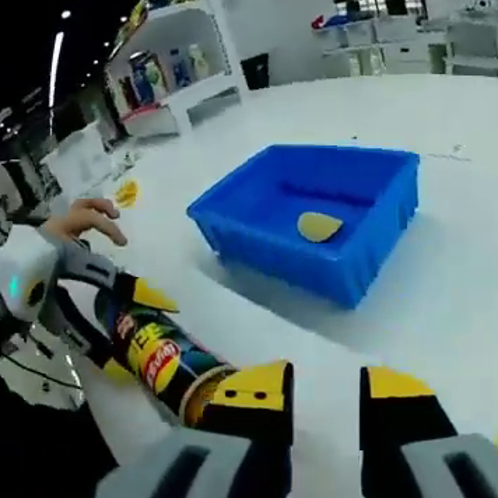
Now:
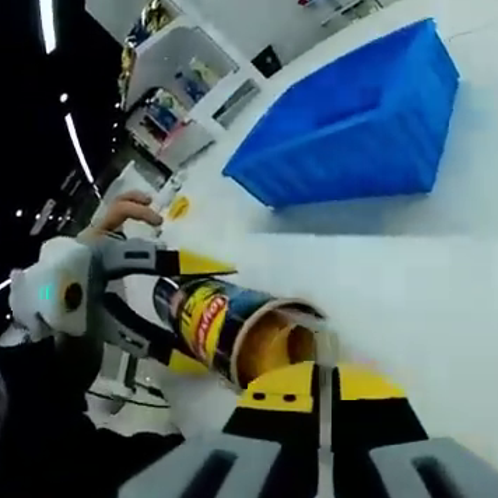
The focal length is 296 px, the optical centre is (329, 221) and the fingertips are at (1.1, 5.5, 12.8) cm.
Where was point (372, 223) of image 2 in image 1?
[304, 315]
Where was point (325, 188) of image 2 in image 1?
[271, 268]
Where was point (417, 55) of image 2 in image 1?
[386, 198]
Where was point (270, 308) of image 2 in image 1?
[217, 371]
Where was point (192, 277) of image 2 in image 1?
[143, 307]
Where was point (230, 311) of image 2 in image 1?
[182, 361]
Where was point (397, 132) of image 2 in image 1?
[347, 269]
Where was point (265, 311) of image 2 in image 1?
[213, 373]
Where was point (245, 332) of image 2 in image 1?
[196, 386]
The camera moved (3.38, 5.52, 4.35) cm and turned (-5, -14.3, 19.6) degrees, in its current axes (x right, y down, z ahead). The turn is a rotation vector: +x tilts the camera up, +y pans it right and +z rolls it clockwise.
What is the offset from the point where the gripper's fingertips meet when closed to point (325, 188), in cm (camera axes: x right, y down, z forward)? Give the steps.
Same point in image 1: (271, 268)
Lens distortion: small
Without the rotation = (271, 268) rotated by (5, 14.3, -19.6) degrees = (359, 246)
Shift in y = 246 - 188 = 58 px
Pixels from centre = 246 - 221 = 25 px
Depth = (focal length × move down - pixels from centre × move ahead) / shift = (296 × 5.52 - 25 × 4.35) / 58 = (1633.92 - 108.75) / 58 = 1525.17 / 58 = 26.3 cm
Right of the camera = (x - centre x) × depth / focal length = (325 - 329) × 26.3 / 296 = -0.4 cm
Down from the camera = (y - centre y) × depth / focal length = (188 - 221) × 26.3 / 296 = -2.9 cm
Offset = (right, down, depth) - fingertips = (-0.4, -2.9, 26.3) - (1.1, 5.5, 12.8) = (-1.5, -8.4, 13.5) cm
Between the fingers? no
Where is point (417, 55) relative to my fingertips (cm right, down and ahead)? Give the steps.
Same point in image 1: (386, 198)
Lens distortion: too large to triangulate
Depth by eye ≈ 18.6 cm
Right of the camera ≈ 6.5 cm
Down from the camera ≈ -12.3 cm
Offset = (right, down, depth) - fingertips = (6.5, -12.3, 18.6) - (1.1, 5.5, 12.8) = (5.4, -17.8, 5.8) cm
Between the fingers? no
